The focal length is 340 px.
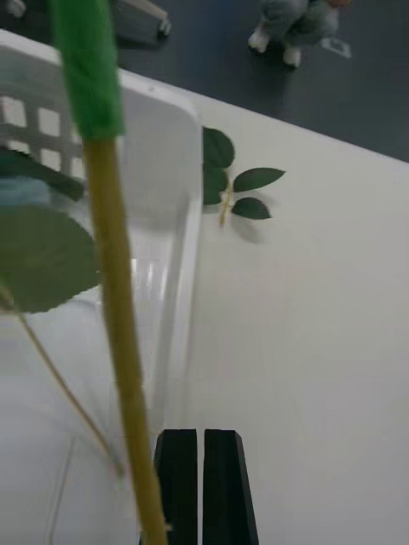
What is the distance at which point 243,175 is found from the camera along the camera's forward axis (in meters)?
0.382

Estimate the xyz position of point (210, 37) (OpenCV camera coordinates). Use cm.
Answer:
(4.3, -125.2, 175.3)

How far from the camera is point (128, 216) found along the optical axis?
0.318 m

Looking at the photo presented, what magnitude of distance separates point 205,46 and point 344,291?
178.6cm

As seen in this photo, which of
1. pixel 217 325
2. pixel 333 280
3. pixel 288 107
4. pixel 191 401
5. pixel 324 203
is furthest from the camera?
pixel 288 107

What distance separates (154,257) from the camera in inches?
12.18

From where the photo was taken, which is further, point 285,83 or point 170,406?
point 285,83

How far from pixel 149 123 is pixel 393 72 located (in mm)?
2763

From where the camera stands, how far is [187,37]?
1.683 metres

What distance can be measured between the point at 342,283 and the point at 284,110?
1.597m

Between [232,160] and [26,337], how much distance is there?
0.278m

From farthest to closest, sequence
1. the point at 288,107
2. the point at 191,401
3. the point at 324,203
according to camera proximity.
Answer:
the point at 288,107 → the point at 324,203 → the point at 191,401

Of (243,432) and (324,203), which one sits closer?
(243,432)

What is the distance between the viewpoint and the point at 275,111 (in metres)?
1.682

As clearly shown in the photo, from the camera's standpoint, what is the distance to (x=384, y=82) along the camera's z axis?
2198 mm

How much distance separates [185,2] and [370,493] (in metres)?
2.257

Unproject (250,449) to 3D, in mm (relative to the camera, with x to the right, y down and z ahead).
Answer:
(41, 150, 281)

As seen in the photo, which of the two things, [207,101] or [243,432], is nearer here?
[243,432]

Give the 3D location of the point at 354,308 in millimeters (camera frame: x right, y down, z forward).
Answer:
(173, 41, 378)

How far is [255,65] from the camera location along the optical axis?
1.782 m

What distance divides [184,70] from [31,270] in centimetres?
167.2

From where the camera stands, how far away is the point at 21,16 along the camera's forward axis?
136.7 centimetres

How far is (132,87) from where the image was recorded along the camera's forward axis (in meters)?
0.232
